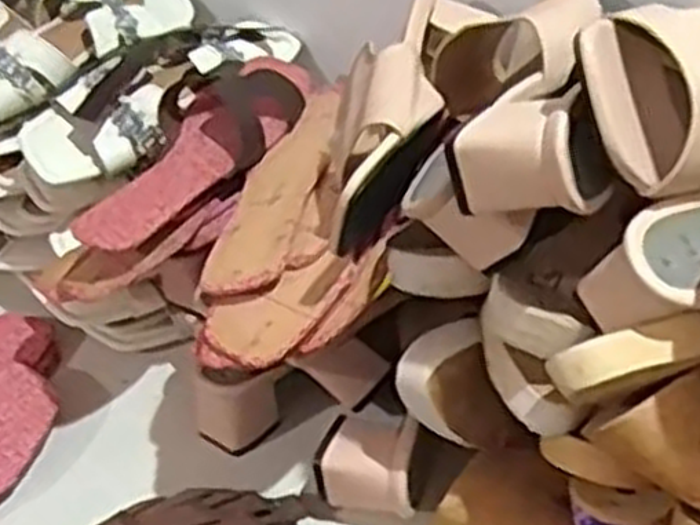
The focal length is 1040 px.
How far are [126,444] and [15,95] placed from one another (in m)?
0.297

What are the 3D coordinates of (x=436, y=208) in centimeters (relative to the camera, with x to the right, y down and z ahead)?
(4.6, -2.9, 57.3)

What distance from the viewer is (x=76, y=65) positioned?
2.812 ft

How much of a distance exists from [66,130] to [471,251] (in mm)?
371

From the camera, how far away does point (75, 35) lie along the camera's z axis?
0.911 m

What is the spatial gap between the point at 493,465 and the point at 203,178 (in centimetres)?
27.3

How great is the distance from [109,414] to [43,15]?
353 millimetres

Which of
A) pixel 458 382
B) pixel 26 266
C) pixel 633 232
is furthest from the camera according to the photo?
pixel 26 266

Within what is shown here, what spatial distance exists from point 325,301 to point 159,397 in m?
0.250

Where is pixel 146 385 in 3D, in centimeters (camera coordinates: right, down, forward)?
(-16.4, 9.9, 82.3)

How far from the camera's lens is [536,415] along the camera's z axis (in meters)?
0.578

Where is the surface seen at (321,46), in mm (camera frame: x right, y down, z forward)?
(-26, -186, 906)

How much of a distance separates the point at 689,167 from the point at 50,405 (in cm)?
49.4

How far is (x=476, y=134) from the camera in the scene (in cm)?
52.4

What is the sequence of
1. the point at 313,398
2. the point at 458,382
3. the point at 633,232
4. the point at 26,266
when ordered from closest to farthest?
the point at 633,232, the point at 458,382, the point at 313,398, the point at 26,266

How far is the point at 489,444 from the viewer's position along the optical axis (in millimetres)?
655

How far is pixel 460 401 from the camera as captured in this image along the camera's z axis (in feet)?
2.055

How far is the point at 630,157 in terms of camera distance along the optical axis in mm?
498

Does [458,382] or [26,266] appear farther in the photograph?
[26,266]

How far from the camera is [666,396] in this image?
0.533 m

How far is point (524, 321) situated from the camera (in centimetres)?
55.4

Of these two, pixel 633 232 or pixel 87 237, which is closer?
pixel 633 232
